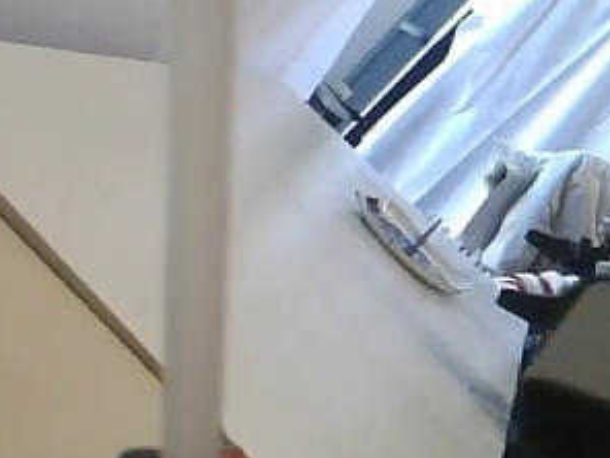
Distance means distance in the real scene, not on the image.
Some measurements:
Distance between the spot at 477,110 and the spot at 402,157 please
0.25 m.
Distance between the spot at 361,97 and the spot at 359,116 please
0.27 m.
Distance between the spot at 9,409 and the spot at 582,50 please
2.61 m.
